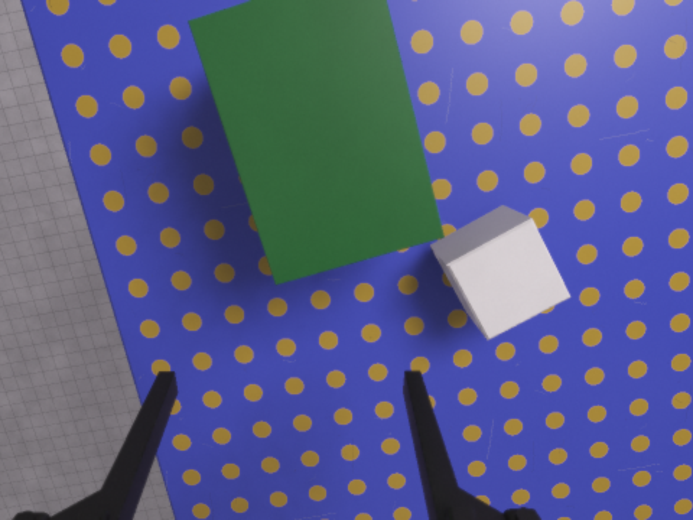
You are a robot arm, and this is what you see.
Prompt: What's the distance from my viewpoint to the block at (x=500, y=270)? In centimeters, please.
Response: Estimated at 20.0 cm.

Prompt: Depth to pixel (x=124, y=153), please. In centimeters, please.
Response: Maybe 22.0 cm.

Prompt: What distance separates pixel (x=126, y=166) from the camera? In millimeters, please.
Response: Depth: 221 mm.

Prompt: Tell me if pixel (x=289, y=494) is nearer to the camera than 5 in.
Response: no

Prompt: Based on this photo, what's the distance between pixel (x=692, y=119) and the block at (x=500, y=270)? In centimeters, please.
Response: That's roughly 11.0 cm.

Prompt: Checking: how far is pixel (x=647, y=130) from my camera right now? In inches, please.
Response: Looks like 8.8 in.

